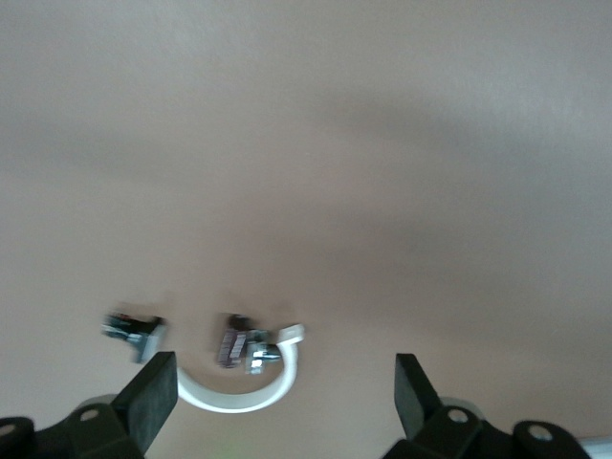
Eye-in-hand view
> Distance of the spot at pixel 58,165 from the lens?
about 36.8 centimeters
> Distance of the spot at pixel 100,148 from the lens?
about 36.1 centimeters
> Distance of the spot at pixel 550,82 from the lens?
about 34.3 centimeters
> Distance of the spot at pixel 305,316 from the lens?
about 45.0 centimeters
